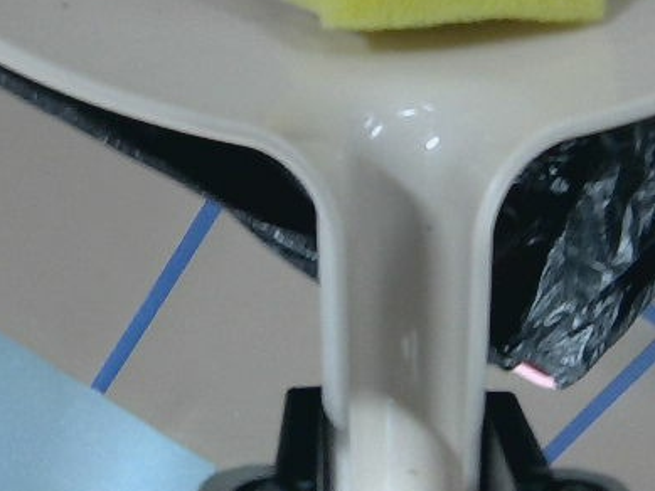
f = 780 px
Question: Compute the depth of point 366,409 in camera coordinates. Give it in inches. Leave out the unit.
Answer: 5.3

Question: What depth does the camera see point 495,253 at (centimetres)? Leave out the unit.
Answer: 28.0

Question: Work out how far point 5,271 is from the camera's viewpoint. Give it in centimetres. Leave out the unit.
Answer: 46.5

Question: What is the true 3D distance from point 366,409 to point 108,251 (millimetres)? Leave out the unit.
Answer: 340

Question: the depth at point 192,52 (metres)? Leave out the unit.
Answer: 0.137

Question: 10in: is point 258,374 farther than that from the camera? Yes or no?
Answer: Yes

